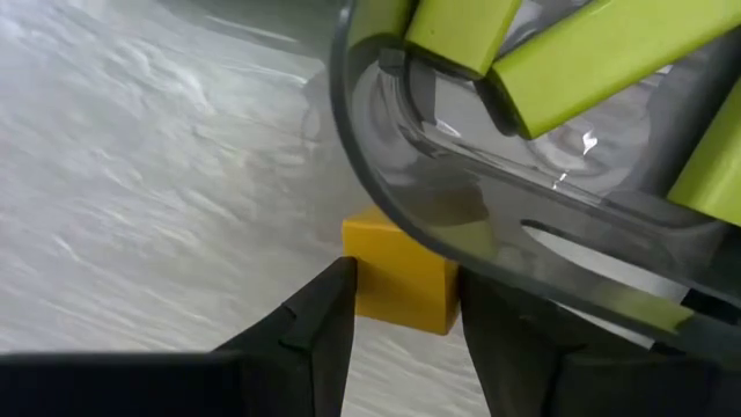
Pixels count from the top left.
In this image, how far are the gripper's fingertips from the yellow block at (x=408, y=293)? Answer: 1.0 centimetres.
